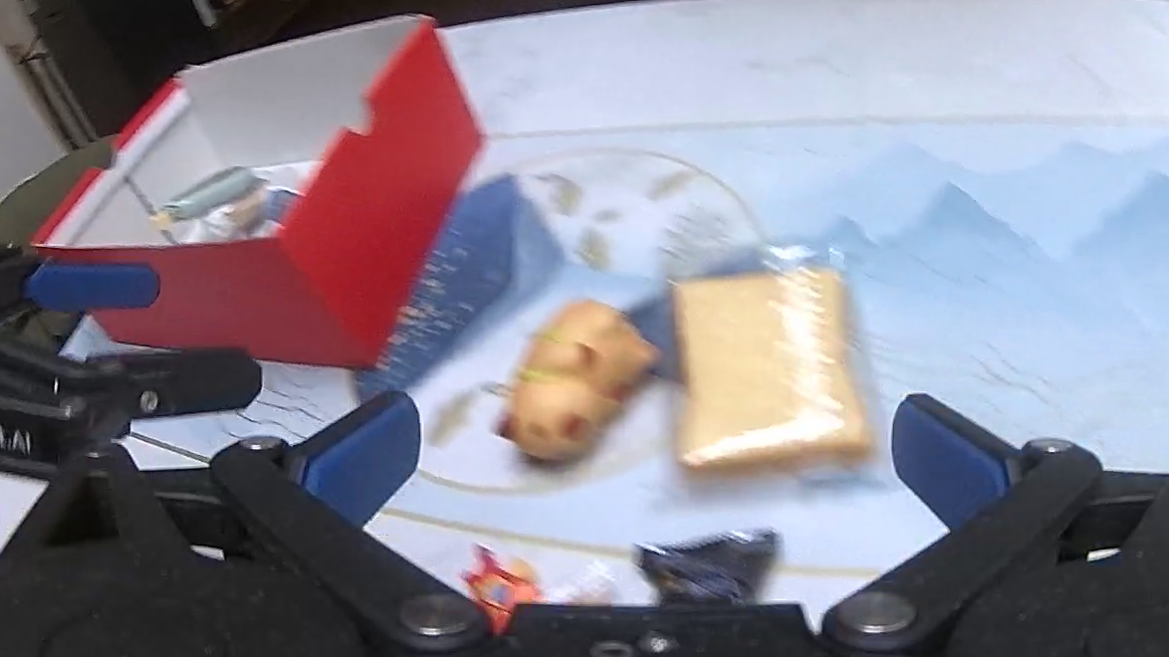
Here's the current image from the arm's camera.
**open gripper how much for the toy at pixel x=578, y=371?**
4.9 cm

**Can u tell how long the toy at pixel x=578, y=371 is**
7.4 cm

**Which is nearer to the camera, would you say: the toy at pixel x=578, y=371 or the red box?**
The toy

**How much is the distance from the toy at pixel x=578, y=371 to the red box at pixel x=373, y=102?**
20.5 cm

